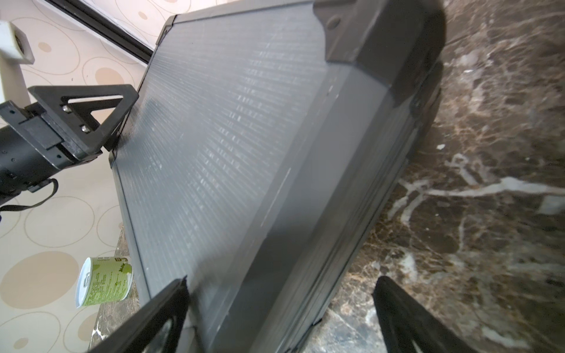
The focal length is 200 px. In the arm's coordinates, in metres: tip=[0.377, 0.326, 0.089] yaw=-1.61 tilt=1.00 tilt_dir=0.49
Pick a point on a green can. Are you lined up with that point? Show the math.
Green can: pixel (106, 275)
Where the gripper would land, going straight down: (282, 288)
Error right in the image ≈ -0.409 m
Error up in the image ≈ -0.023 m, after correcting for the viewing angle (in raw pixels, the point is above the landing spot)
Image right, in the arm's axes = (cos(yaw), sin(yaw)) = (cos(-1.61), sin(-1.61)) = (-0.039, -0.999)
Image up, in the arm's axes = (-sin(yaw), cos(yaw)) = (0.999, -0.039)
Move = error right · image right + error up · image up = -0.409 · (-0.039, -0.999) + (-0.023) · (0.999, -0.039) = (-0.007, 0.409) m
Goal = tip + move = (0.377, 0.326) + (-0.007, 0.409) = (0.370, 0.735) m
Distance to move = √((-0.007)² + 0.409²) = 0.409 m
Lined up (within 0.02 m)? 0.409 ≥ 0.02, so no
